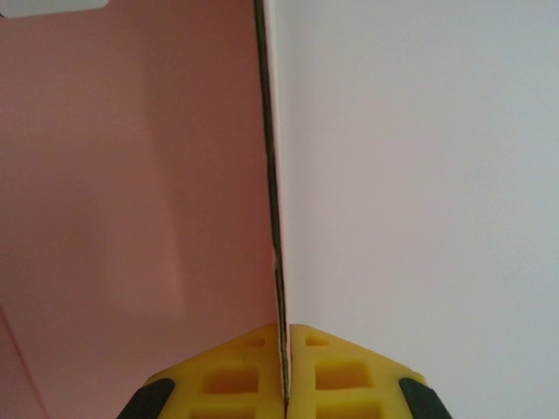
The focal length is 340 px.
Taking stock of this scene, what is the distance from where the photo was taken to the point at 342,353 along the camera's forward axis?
0.073 m

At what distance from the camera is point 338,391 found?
0.060 metres

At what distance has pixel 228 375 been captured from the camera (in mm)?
70

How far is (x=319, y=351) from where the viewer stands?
0.074 metres

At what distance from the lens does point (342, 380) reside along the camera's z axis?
7.1cm

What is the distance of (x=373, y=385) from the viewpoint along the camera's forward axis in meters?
0.062

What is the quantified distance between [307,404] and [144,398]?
2.8cm

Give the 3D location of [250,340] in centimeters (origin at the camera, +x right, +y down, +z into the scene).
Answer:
(-0.7, 3.1, 8.0)

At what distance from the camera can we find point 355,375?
6.9cm

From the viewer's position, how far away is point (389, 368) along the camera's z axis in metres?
0.067

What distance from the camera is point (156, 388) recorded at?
6.1 cm

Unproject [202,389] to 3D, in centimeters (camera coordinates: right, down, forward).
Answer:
(-1.4, 3.3, 6.2)

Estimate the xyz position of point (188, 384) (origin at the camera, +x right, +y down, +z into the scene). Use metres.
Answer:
(-0.017, 0.032, 0.062)
